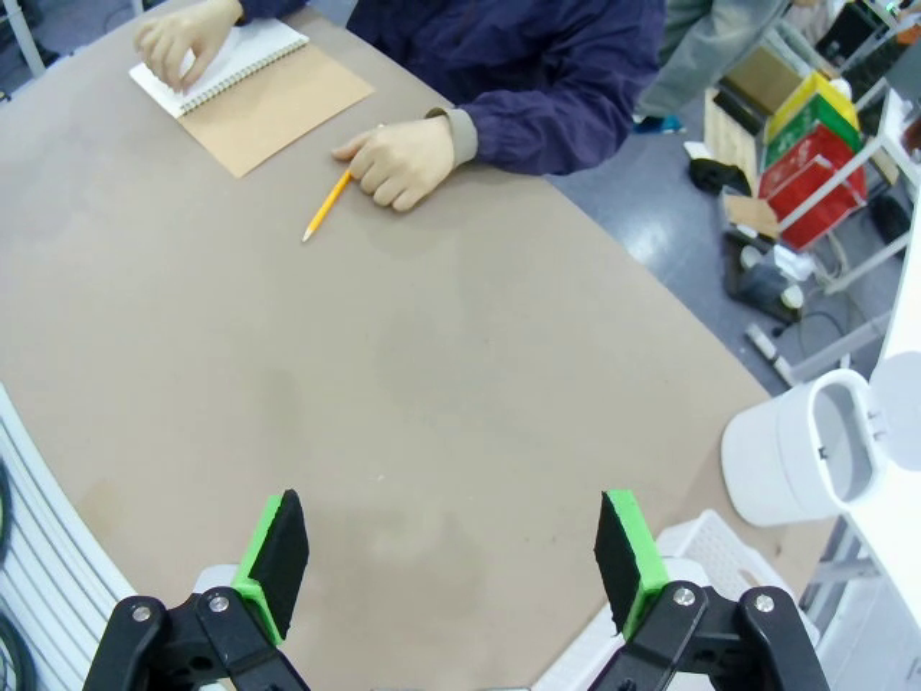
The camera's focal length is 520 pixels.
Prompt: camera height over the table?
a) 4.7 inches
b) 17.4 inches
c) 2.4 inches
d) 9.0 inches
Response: b)

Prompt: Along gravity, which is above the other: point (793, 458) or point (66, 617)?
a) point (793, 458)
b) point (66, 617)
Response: a)

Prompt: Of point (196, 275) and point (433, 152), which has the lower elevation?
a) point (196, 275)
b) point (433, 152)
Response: a)

